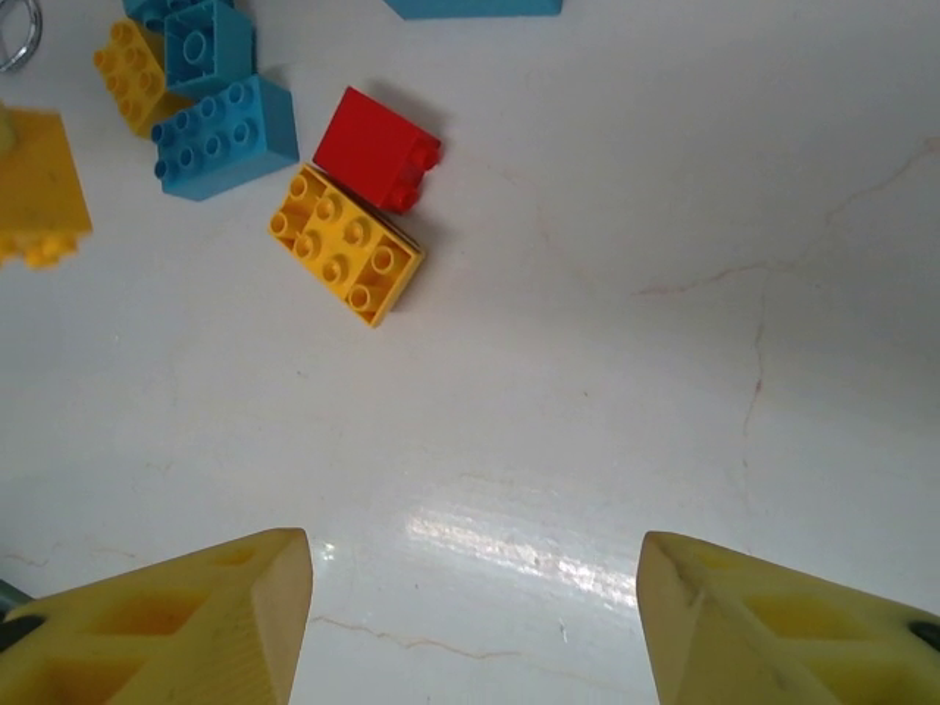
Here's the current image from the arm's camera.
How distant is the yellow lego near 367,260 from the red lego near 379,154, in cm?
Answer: About 3.8 cm.
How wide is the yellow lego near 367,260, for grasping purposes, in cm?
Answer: About 2.9 cm.
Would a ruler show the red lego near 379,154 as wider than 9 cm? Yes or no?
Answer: No.
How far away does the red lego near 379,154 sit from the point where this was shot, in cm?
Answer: About 20.6 cm.
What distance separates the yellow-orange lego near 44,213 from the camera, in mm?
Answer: About 172 mm.
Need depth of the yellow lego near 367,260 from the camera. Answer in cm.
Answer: About 20.6 cm.
